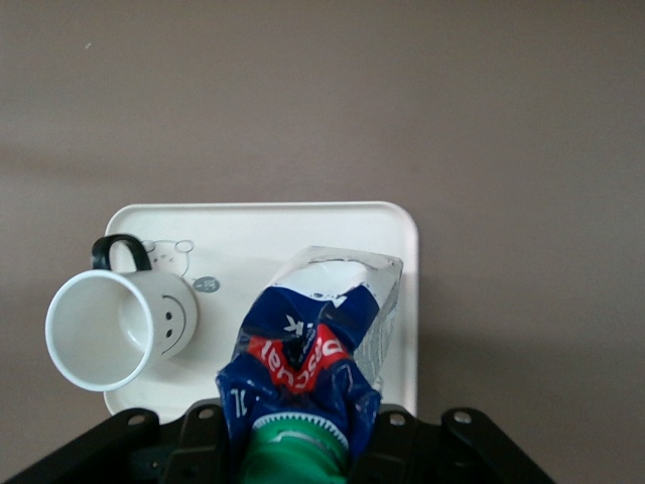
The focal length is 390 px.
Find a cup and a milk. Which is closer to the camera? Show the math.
Cup: pixel (116, 325), depth ≈ 38.1 cm
Milk: pixel (307, 353), depth ≈ 12.0 cm
Comparison: 12.0 < 38.1
Closer: milk
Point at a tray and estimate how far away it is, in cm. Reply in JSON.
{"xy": [302, 224], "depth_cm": 37.2}
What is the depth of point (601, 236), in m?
0.337
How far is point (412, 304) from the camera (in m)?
0.352
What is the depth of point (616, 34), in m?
0.338
